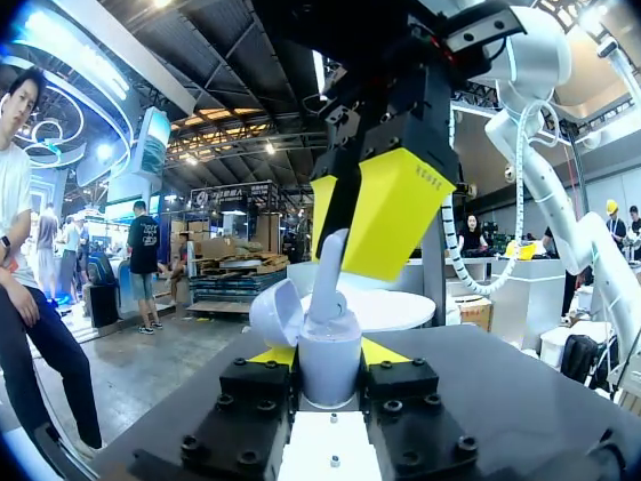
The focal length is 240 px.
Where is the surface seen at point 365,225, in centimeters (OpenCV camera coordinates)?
(1.3, -0.4, 6.7)

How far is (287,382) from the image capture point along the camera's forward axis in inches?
2.67

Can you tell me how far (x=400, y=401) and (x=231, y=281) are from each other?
10.273ft

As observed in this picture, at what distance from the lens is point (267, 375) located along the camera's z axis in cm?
6.8

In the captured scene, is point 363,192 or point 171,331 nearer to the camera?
point 363,192

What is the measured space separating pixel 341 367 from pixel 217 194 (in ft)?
20.125

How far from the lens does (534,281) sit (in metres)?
1.334

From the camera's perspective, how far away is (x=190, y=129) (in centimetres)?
475.7

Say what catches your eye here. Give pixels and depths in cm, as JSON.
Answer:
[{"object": "earbud case", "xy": [329, 374], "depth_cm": 7.7}, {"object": "white earbud", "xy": [328, 279], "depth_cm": 7.8}]

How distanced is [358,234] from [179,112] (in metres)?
4.340

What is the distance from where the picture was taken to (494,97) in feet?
8.550

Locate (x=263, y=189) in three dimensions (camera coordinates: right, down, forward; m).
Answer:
(-1.369, -1.234, 5.568)

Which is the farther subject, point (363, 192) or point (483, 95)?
point (483, 95)

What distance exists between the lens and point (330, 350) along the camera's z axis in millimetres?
76

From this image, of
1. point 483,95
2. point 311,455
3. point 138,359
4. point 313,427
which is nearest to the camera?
point 311,455

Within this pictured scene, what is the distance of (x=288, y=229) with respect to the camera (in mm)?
5515

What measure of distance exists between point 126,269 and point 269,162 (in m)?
4.424

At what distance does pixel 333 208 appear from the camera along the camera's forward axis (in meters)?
0.091
